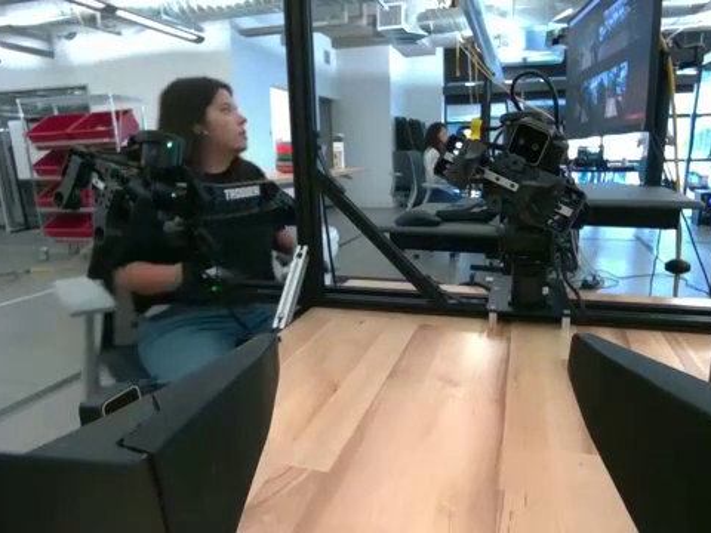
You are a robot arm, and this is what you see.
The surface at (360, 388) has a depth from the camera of 54.6cm.
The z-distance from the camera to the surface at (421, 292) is 78.4cm.
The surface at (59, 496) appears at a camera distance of 4.7cm.
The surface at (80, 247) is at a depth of 539.8cm.
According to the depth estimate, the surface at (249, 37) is 522.9cm from the camera.
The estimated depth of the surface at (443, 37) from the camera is 487.9cm.
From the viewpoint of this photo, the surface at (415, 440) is 44.3cm away.
